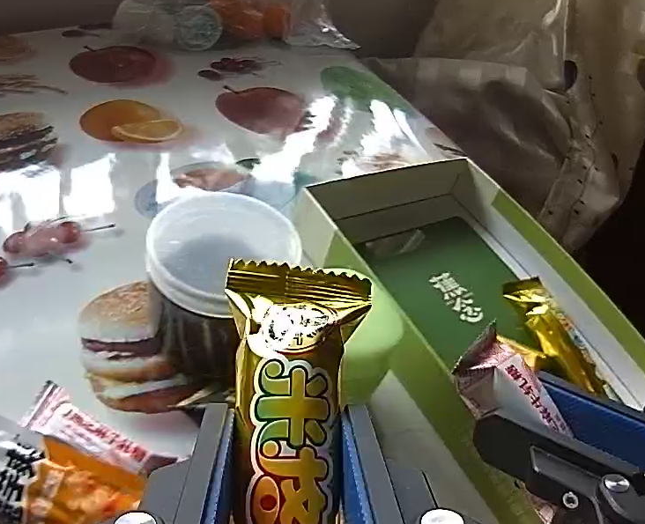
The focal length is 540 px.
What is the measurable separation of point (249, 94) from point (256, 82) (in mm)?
30

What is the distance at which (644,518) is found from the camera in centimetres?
10.1

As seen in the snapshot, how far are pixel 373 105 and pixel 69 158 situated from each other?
0.28 metres

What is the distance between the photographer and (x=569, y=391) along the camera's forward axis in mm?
158

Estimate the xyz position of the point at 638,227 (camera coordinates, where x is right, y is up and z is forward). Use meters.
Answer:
(0.603, 0.070, 0.907)

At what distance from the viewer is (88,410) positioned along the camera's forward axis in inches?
8.84

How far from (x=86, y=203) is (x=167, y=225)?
114mm

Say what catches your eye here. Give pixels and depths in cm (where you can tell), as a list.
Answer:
- dark jar [219,279]
- green container [369,354]: 21.0 cm
- long gold snack bar [285,504]: 9.9 cm
- pink-and-white candy packet [506,385]: 15.4 cm
- grey-and-orange pouch [39,490]: 17.6 cm
- open green box [470,301]: 33.3 cm

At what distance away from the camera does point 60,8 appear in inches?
19.99

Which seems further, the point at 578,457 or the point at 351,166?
the point at 351,166

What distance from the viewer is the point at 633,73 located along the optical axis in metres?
0.62

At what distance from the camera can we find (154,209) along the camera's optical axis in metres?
0.33

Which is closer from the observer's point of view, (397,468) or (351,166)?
(397,468)

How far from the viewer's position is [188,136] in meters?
0.39

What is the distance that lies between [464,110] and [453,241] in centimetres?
39.0

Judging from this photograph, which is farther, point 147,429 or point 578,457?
point 147,429

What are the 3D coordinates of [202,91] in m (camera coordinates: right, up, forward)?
(-0.103, 0.150, 0.449)

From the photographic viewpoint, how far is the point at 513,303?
32.5 centimetres
